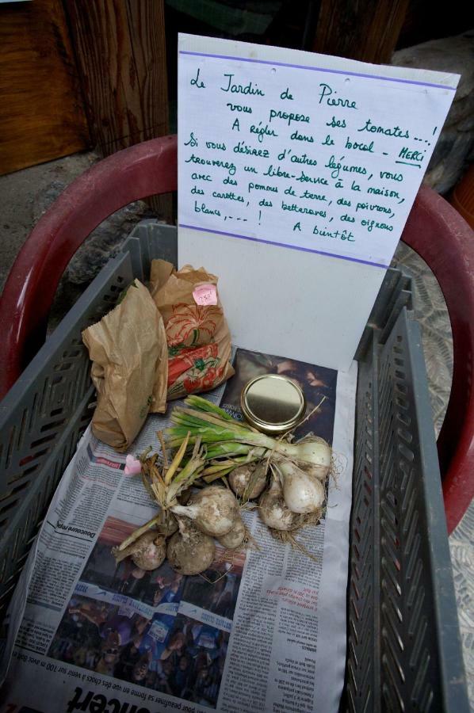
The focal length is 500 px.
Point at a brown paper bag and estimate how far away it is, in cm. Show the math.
Pixel: (127, 367)
Edge pixels: (119, 449), (136, 280)
Span in pixels = sqrt((136 - 119)^2 + (449 - 280)^2) = 170 px
Actual span: about 18.6 cm
Depth = focal length * actual span / span in pixels = 500 * 18.6 / 170 = 54.7 cm
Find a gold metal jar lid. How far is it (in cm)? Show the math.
Pixel: (273, 403)
Edge pixels: (242, 394), (304, 412)
Span in pixels = sqrt((304 - 242)^2 + (412 - 394)^2) = 65 px
Actual span: about 7.9 cm
Depth = focal length * actual span / span in pixels = 500 * 7.9 / 65 = 60.8 cm
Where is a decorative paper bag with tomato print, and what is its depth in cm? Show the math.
Pixel: (191, 328)
Edge pixels: (169, 263), (205, 390)
Span in pixels = sqrt((205 - 169)^2 + (390 - 263)^2) = 132 px
Actual span: about 16.0 cm
Depth = focal length * actual span / span in pixels = 500 * 16.0 / 132 = 60.6 cm
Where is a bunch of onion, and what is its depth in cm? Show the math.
Pixel: (255, 448)
Edge pixels: (171, 413), (323, 493)
Span in pixels = sqrt((323 - 171)^2 + (493 - 413)^2) = 172 px
Actual span: about 19.3 cm
Depth = focal length * actual span / span in pixels = 500 * 19.3 / 172 = 56.1 cm
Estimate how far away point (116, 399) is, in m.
0.536
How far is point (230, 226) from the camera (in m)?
0.583
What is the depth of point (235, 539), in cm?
53.0
